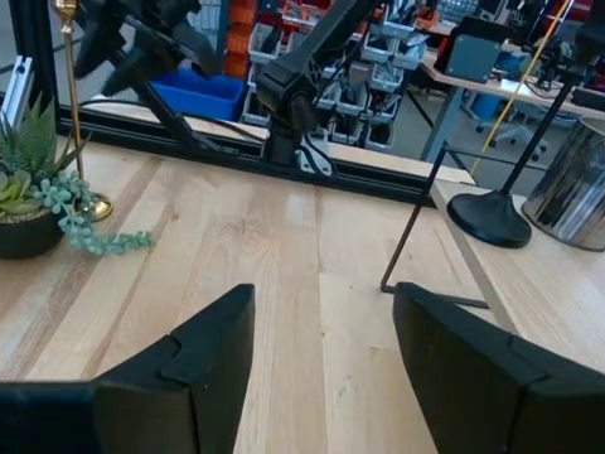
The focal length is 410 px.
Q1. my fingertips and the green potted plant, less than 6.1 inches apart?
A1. no

